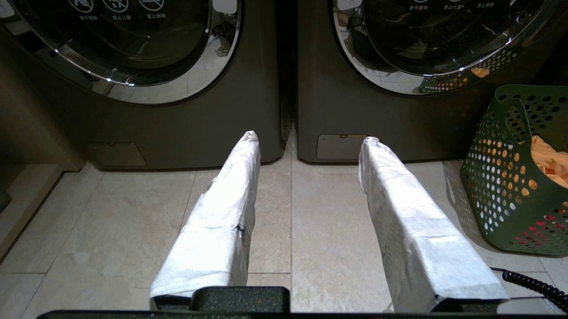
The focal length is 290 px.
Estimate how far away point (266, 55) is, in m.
0.723
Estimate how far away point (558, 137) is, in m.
0.833
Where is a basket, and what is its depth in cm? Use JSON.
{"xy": [502, 177], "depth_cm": 70.8}
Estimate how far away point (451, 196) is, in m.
0.906
